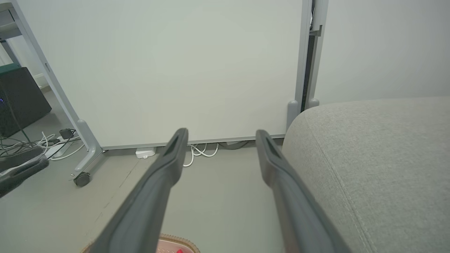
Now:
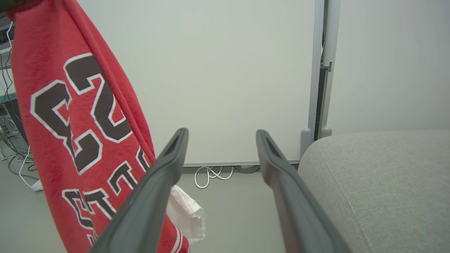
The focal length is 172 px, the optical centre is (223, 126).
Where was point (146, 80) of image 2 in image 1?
[114, 50]
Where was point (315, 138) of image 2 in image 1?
[301, 110]
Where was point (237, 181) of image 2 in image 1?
[223, 158]
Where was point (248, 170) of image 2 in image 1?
[234, 146]
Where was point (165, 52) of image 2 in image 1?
[131, 14]
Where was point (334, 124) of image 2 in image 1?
[322, 94]
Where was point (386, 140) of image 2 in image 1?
[378, 107]
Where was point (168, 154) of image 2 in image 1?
on the gripper
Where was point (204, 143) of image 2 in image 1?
[186, 120]
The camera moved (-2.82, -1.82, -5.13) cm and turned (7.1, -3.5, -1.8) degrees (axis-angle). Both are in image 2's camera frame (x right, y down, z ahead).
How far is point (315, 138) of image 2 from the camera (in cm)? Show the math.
Same point in image 1: (301, 110)
Lens distortion: small
With the camera's turn undone = (301, 110) rotated by (-7.1, 3.5, 1.8) degrees = (314, 134)
Parallax in y = 134 − 138 = -4 px, too small to triangulate
Estimated depth ≈ 75.0 cm
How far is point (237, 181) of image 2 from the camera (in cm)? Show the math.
Same point in image 1: (223, 158)
Lens distortion: small
With the camera's turn undone = (223, 158) rotated by (-7.1, 3.5, 1.8) degrees = (232, 181)
Parallax in x = 232 − 237 = -5 px, too small to triangulate
Estimated depth ≈ 83.1 cm
